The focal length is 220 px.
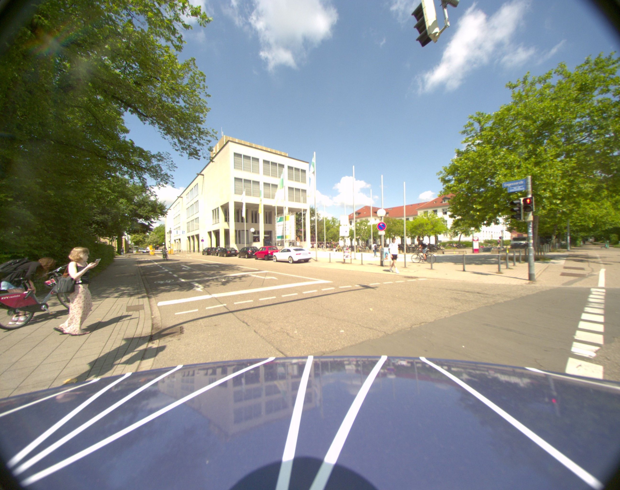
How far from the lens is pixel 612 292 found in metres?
6.35

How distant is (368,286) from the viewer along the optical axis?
7914 mm

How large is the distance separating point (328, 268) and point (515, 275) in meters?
9.44

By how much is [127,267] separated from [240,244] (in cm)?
2382

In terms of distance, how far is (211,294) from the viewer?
7833mm

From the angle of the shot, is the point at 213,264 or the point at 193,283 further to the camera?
the point at 213,264

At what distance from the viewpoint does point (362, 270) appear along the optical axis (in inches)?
508

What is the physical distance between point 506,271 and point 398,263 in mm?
6471

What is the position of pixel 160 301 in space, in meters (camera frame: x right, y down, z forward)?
(-4.97, 1.78, 7.16)

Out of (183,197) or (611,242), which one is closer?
(611,242)

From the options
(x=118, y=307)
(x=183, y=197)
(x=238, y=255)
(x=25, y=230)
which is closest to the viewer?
(x=118, y=307)

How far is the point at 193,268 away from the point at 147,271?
306 cm

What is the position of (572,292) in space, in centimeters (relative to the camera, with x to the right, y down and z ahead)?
(775, 133, 645)

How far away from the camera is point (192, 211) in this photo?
58.7 m

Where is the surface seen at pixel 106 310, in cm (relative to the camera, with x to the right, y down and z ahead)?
(-562, 174, 598)

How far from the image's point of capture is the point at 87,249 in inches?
430

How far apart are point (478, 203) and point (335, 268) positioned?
9712mm

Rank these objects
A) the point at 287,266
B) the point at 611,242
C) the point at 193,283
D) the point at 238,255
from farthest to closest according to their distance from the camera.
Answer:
1. the point at 611,242
2. the point at 238,255
3. the point at 287,266
4. the point at 193,283

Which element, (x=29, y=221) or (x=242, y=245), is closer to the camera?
(x=29, y=221)

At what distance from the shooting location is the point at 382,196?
87.7ft

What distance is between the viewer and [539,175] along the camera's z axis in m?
11.3

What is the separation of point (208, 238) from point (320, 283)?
44898 millimetres

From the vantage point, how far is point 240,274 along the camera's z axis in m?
12.5
